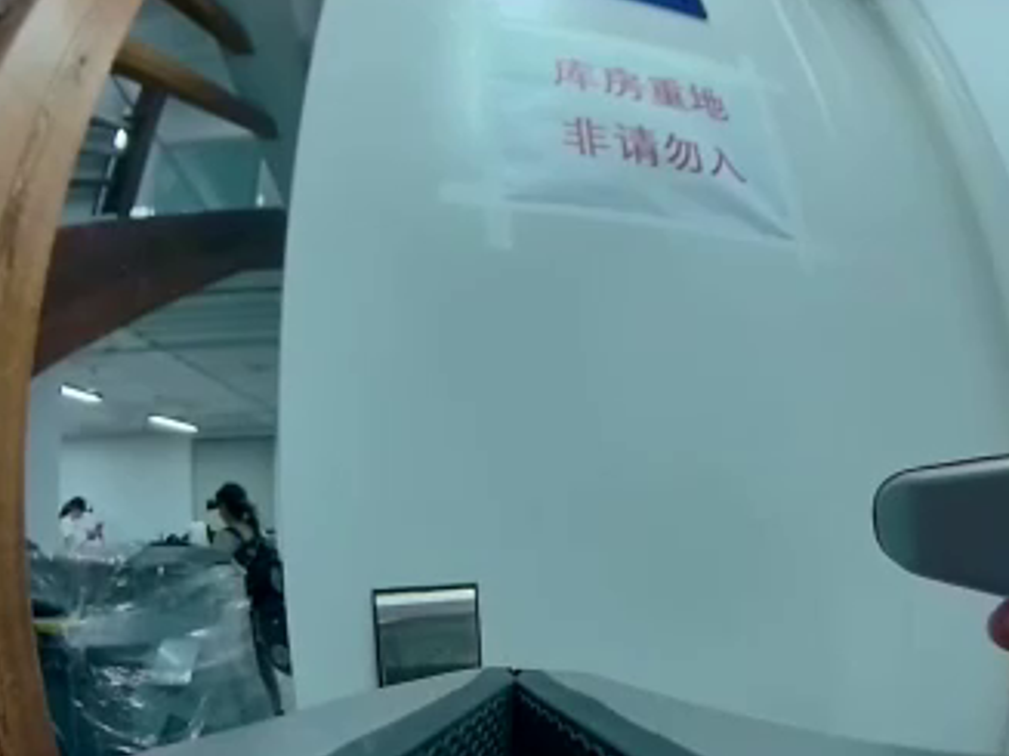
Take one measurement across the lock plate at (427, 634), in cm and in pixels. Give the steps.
Actual size ≈ 6.7 cm
Opposite edges: (375, 637), (480, 632)
Apparent size = √((480 - 375)² + (637 - 632)²) = 105 px
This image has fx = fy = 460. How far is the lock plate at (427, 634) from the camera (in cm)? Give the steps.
Depth = focal length · actual size / apparent size = 460 · 6.7 / 105 = 29.4 cm
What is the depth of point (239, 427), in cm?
317.1
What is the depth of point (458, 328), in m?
0.31
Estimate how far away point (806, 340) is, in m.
0.37
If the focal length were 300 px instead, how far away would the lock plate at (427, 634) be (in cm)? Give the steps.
Depth = focal length · actual size / apparent size = 300 · 6.7 / 105 = 19.1 cm
